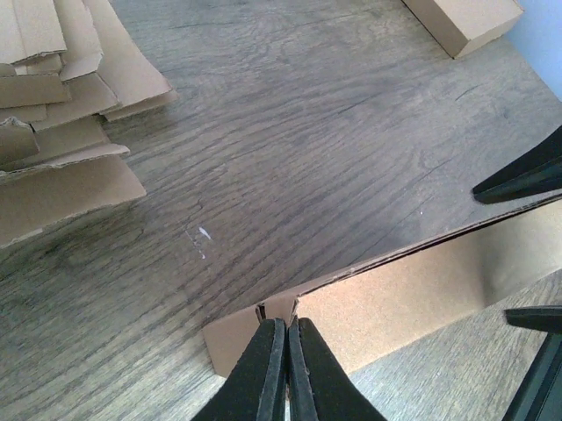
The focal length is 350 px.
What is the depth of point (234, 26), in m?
0.34
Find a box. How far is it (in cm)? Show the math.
Pixel: (375, 306)
Opposite edges: (379, 257), (410, 342)
Size in pixels = sqrt((410 - 379)^2 + (342 - 257)^2) = 90 px
True size: about 3.1 cm
Distance from the camera = focal length * true size / size in pixels = 350 * 3.1 / 90 = 12.1 cm
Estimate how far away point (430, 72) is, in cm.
44.1
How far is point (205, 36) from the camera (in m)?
0.32
